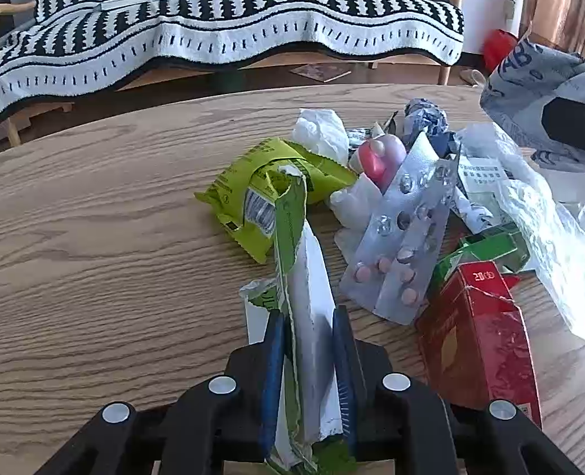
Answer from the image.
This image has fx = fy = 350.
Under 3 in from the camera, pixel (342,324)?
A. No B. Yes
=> A. No
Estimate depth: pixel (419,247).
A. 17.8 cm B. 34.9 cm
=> A. 17.8 cm
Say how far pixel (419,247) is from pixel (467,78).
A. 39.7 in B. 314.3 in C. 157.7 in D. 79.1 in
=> D. 79.1 in
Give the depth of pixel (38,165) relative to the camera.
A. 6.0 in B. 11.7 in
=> B. 11.7 in
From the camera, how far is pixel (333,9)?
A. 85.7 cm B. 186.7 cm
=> A. 85.7 cm
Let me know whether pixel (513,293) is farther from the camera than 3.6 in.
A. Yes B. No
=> A. Yes
